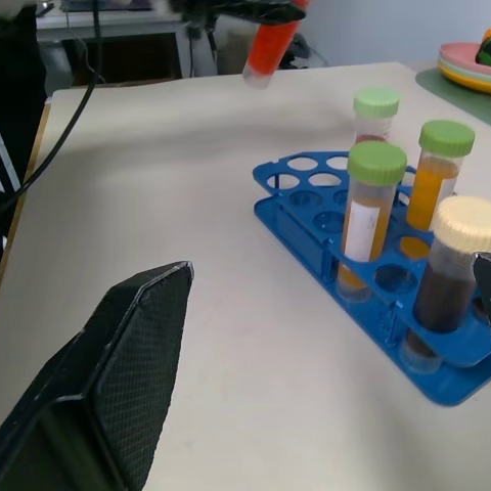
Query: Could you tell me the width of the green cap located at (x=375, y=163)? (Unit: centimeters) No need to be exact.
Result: about 3 cm
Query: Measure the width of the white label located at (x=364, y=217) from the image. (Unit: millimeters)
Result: about 16 mm
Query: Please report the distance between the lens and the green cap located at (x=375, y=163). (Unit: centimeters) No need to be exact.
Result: about 23 cm
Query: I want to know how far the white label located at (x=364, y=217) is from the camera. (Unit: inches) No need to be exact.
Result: about 10 in
